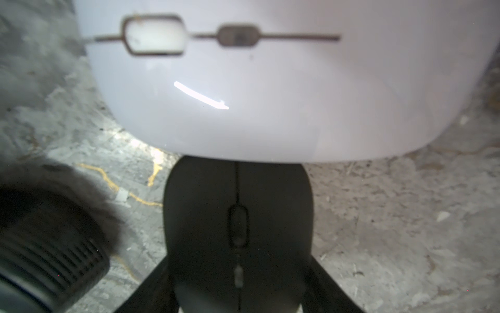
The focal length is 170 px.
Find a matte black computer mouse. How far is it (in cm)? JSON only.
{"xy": [237, 265], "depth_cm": 6.7}
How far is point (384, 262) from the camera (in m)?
0.100
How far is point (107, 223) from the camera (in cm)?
9.0
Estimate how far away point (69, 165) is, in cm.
7.7
